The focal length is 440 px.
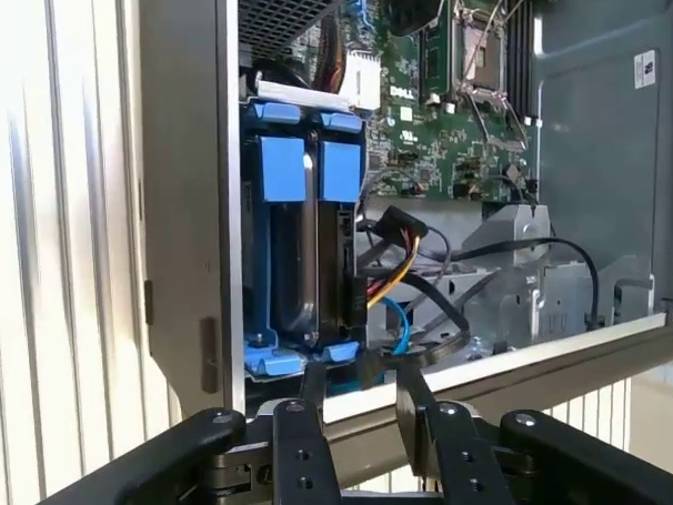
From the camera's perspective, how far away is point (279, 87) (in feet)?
0.591

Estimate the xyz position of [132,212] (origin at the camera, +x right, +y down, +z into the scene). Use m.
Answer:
(-0.141, -0.028, 0.302)

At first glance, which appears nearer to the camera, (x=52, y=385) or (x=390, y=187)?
(x=52, y=385)

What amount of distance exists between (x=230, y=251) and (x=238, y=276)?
1.0 centimetres

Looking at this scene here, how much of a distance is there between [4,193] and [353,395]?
244mm

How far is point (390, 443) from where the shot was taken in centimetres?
20.1

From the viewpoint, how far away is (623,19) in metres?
0.415

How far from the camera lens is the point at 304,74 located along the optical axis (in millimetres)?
320

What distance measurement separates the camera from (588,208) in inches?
17.68

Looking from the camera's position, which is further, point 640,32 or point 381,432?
point 640,32

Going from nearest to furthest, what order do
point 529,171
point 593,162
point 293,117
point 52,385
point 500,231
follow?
point 293,117 < point 52,385 < point 500,231 < point 593,162 < point 529,171

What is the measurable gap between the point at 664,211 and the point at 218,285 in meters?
0.406

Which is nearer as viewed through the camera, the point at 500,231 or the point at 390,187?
the point at 500,231

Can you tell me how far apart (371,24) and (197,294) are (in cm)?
28.9

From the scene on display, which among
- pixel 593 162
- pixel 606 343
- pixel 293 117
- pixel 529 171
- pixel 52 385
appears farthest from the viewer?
pixel 529 171

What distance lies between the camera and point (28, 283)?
0.273 meters

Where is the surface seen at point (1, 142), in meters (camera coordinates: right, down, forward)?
(-0.204, -0.067, 0.262)

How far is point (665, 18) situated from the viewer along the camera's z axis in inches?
15.20

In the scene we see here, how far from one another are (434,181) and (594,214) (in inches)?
6.83

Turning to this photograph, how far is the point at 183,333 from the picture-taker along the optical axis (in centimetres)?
21.0

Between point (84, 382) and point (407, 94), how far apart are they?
0.341m

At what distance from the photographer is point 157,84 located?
0.251 metres

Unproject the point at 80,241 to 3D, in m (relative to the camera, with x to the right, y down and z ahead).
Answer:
(-0.170, -0.007, 0.287)
